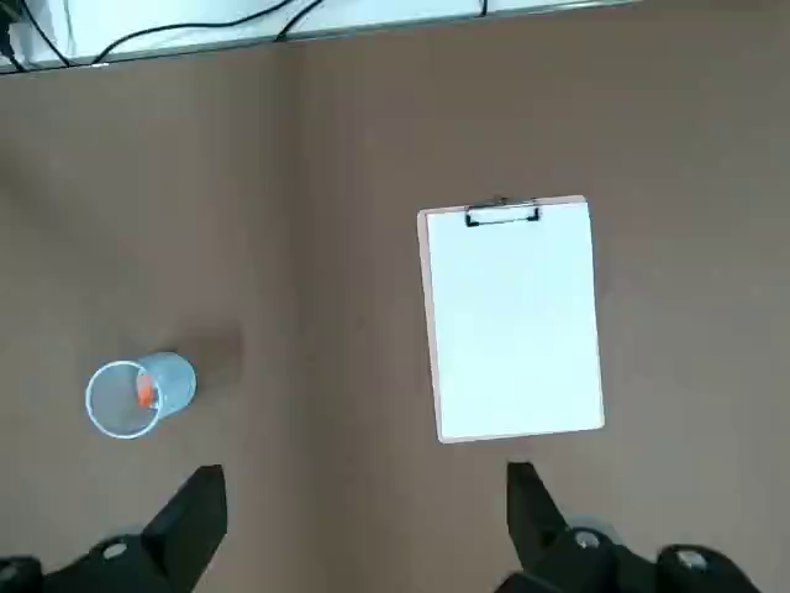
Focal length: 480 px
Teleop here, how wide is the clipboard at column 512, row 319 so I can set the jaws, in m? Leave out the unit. 0.225
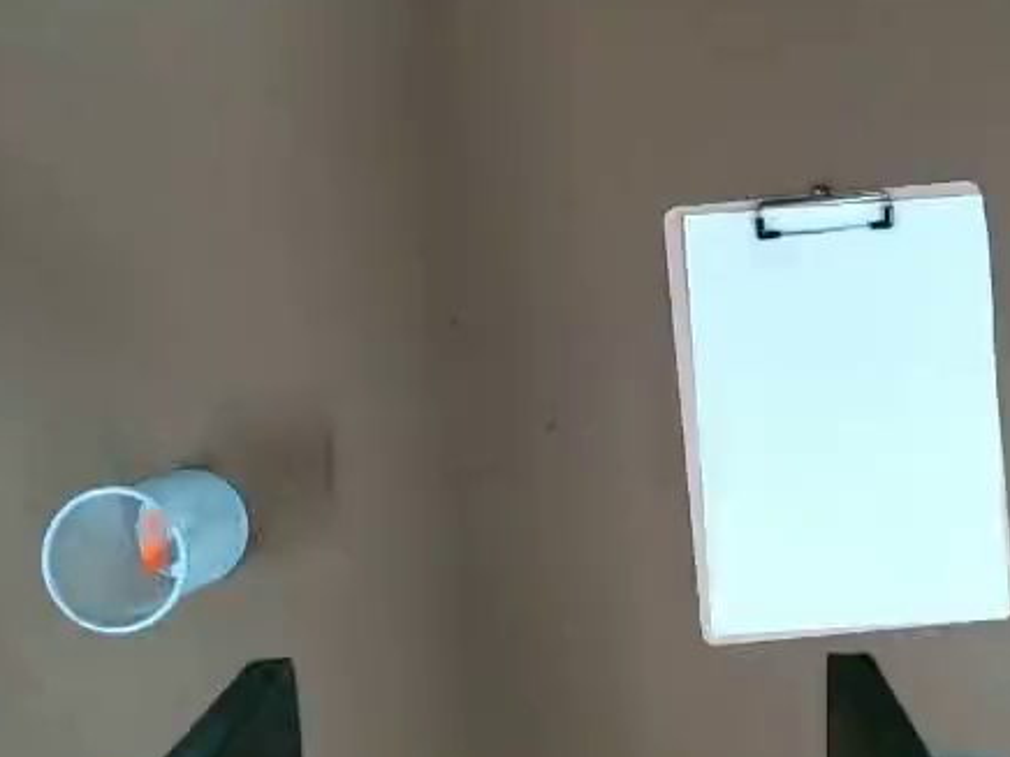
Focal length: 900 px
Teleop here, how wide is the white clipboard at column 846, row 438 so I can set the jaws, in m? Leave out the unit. 0.222
